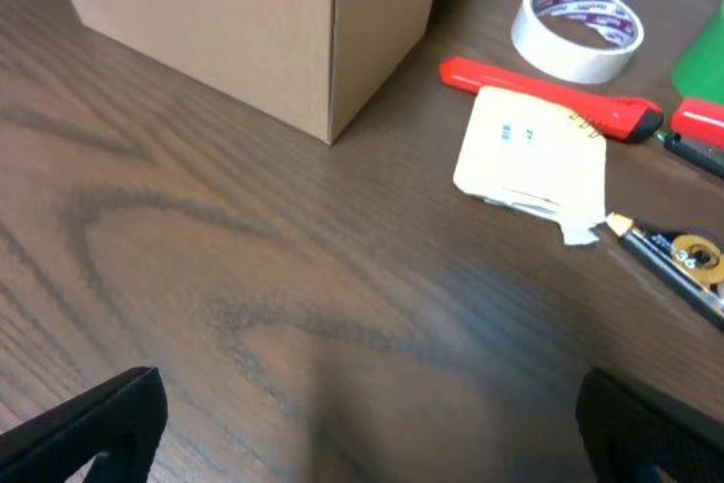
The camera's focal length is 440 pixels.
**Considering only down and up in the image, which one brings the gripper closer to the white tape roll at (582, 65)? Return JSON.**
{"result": "up"}

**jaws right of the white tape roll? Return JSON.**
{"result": false}

